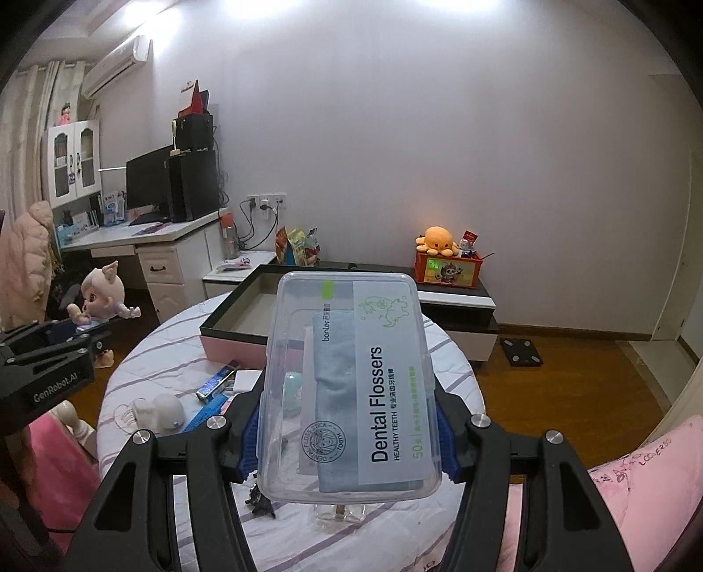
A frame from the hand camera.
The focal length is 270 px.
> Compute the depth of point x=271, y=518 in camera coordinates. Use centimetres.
Around 17.9 cm.
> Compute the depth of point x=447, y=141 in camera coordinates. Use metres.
1.146 m.
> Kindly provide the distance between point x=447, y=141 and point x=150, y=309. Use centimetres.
Estimated: 236.9 cm.
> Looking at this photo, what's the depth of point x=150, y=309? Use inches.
Close to 70.3 in.
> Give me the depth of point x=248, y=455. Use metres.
Maybe 0.070 m.
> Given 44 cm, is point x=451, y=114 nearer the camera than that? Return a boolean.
false
